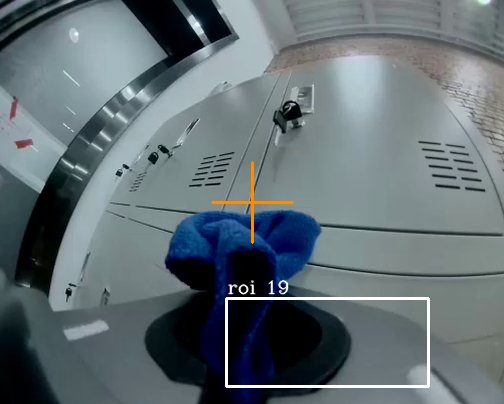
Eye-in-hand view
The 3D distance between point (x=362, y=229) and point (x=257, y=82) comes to 0.443m.
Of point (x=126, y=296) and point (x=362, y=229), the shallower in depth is point (x=362, y=229).
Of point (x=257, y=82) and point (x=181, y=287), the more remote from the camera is point (x=257, y=82).
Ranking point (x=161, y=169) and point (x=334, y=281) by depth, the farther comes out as point (x=161, y=169).
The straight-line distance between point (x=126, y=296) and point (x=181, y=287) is 0.132m.
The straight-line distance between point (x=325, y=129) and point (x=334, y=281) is 0.166m.
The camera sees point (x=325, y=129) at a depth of 0.166m.
